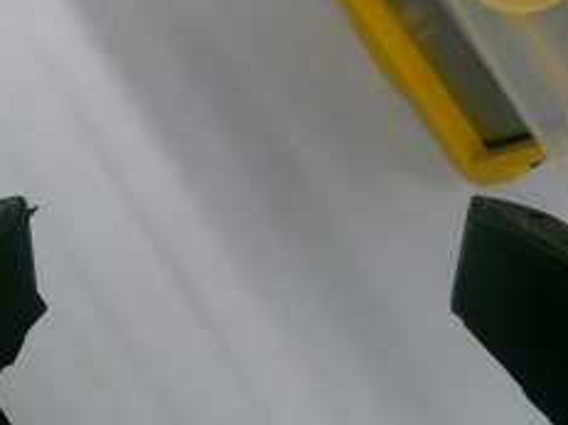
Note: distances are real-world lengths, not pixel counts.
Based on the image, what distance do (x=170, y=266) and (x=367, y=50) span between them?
0.185 meters

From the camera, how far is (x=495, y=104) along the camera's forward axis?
293mm

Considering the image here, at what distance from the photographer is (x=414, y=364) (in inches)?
13.90

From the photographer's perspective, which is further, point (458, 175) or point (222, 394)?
point (458, 175)

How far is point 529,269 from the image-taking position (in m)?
0.089

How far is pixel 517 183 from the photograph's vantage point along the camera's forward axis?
366 millimetres

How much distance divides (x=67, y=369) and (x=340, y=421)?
0.572 ft

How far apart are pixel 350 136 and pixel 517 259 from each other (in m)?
0.266

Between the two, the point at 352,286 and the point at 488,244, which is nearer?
the point at 488,244

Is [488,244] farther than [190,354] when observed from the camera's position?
No

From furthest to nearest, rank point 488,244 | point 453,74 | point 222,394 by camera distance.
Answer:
1. point 222,394
2. point 453,74
3. point 488,244

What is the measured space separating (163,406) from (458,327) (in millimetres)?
192

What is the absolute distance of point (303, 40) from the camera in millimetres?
348

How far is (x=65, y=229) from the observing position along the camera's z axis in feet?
1.045

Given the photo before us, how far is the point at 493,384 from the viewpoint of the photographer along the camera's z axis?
36.0 cm

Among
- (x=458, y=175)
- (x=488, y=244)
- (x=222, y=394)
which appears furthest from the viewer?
(x=458, y=175)

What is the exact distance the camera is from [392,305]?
1.154 ft

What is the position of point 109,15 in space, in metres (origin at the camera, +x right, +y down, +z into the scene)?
(-0.111, -0.126, 0.328)

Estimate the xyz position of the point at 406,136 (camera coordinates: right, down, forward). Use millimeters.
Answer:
(76, -49, 356)

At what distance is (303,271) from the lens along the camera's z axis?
344 mm

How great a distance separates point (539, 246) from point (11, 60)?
328 mm

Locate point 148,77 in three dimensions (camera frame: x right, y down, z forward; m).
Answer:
(-0.086, -0.086, 0.331)

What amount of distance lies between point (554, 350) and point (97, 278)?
11.21 inches
